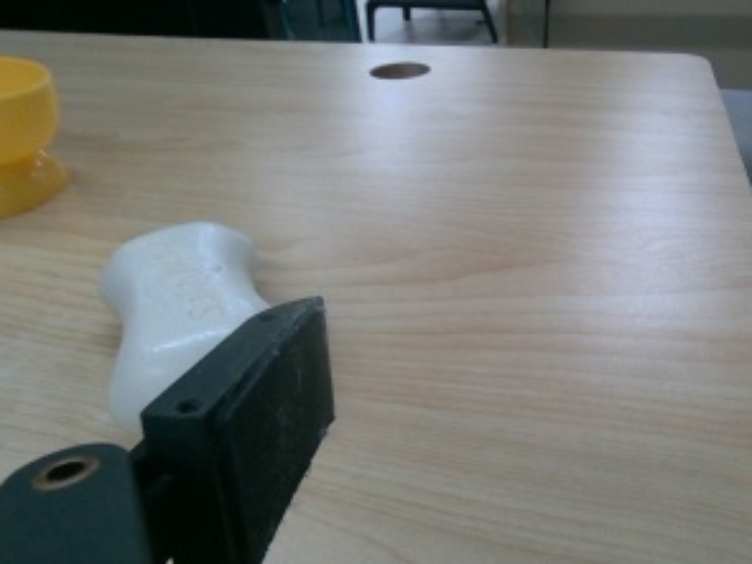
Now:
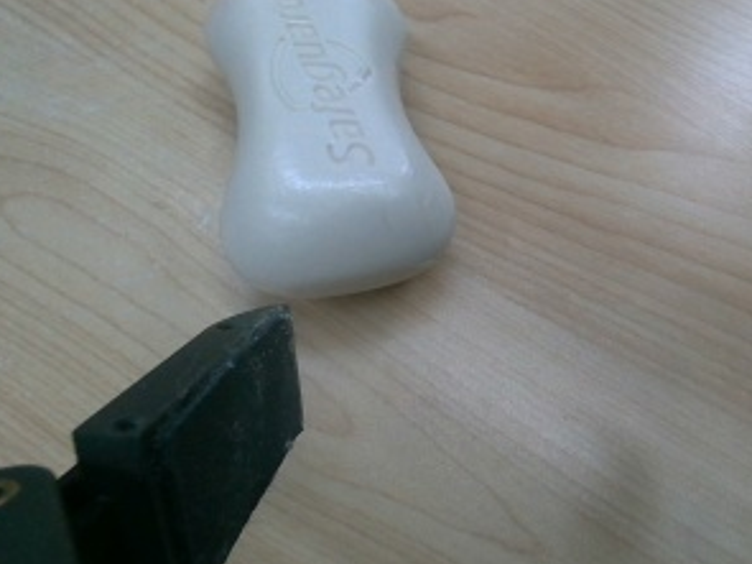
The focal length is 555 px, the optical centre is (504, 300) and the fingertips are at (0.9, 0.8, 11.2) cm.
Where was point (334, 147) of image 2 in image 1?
[193, 312]
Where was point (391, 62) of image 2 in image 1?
[239, 261]
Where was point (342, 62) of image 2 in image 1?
[199, 266]
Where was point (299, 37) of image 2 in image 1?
[166, 261]
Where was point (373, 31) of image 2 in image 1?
[223, 247]
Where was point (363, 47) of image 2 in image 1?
[214, 255]
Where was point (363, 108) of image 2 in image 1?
[216, 287]
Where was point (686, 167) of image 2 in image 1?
[496, 278]
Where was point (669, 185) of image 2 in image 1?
[484, 292]
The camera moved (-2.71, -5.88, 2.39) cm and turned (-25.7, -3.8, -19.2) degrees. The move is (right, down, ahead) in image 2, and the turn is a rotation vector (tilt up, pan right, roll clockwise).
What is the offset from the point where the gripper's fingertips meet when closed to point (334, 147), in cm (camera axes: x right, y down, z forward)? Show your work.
In image 1: (193, 312)
Lens distortion: small
With the camera's turn undone = (193, 312) rotated by (25.7, 3.8, 19.2) degrees = (259, -58)
Parallax in y = -58 - 147 = -205 px
Pixels from centre = -58 - 300 = -358 px
Depth = (focal length * move down - pixels from centre * move ahead) / parallax = (555 * (-5.88) - (-358) * 2.39) / (-205) = (-3263.4 - (-855.62)) / (-205) = -2407.78 / (-205) = 11.7 cm
Right of the camera = (x - centre x) * depth / focal length = (334 - 504) * 11.7 / 555 = -3.6 cm
Down from the camera = (y - centre y) * depth / focal length = (147 - 300) * 11.7 / 555 = -3.2 cm
From the fingertips = (right, down, depth) - fingertips = (-3.6, -3.2, 11.7) - (0.9, 0.8, 11.2) = (-4.5, -4.0, 0.5) cm
Would closing now pinch that exact spot? no
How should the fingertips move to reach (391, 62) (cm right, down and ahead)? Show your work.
In image 1: (239, 261)
Lens distortion: small
With the camera's turn undone = (239, 261) rotated by (25.7, 3.8, 19.2) degrees = (316, -106)
Parallax in y = -106 - 62 = -168 px
Pixels from centre = -106 - 300 = -406 px
Depth = (focal length * move down - pixels from centre * move ahead) / parallax = (555 * (-5.88) - (-406) * 2.39) / (-168) = (-3263.4 - (-970.34)) / (-168) = -2293.06 / (-168) = 13.6 cm
Right of the camera = (x - centre x) * depth / focal length = (391 - 504) * 13.6 / 555 = -2.8 cm
Down from the camera = (y - centre y) * depth / focal length = (62 - 300) * 13.6 / 555 = -5.8 cm
From the fingertips = (right, down, depth) - fingertips = (-2.8, -5.8, 13.6) - (0.9, 0.8, 11.2) = (-3.7, -6.6, 2.4) cm
Would closing now pinch that exact spot? no
